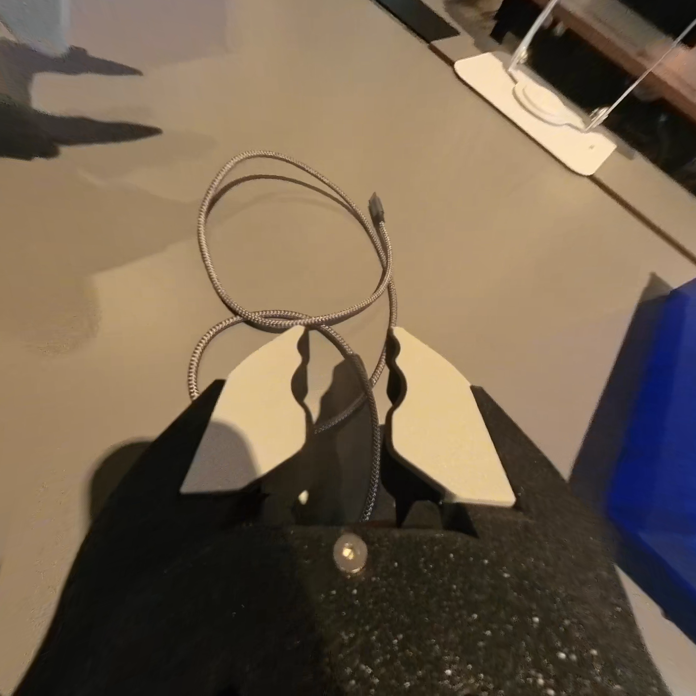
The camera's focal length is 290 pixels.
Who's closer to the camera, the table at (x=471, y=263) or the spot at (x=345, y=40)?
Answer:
Should be the table at (x=471, y=263).
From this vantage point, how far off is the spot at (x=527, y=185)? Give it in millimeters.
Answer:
Roughly 313mm.
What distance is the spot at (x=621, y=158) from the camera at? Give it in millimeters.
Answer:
It's about 412mm away.
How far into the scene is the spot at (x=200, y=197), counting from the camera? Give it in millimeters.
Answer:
It's about 192mm away.
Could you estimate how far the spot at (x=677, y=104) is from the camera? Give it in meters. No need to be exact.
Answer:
That's 1.02m.
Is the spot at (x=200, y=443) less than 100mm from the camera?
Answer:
Yes.
